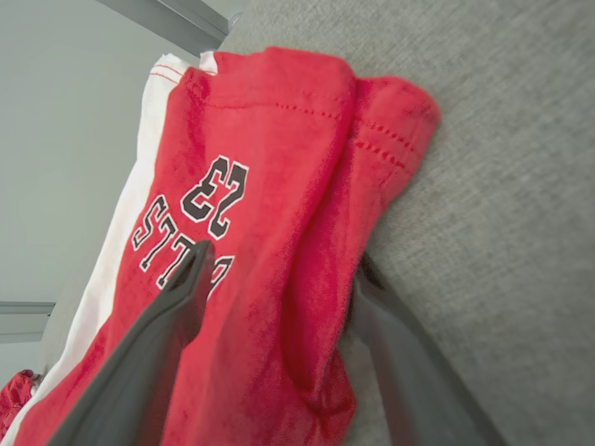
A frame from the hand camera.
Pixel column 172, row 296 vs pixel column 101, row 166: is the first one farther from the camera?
no
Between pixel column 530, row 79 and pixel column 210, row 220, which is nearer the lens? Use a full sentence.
Measured from the camera, the closer of pixel column 210, row 220 and pixel column 530, row 79 is pixel column 530, row 79.
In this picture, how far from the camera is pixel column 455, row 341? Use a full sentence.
The camera sees pixel column 455, row 341 at a depth of 7.5 centimeters.
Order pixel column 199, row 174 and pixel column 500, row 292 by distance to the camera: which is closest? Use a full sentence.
Comparing pixel column 199, row 174 and pixel column 500, row 292, the smaller distance from the camera belongs to pixel column 500, row 292.
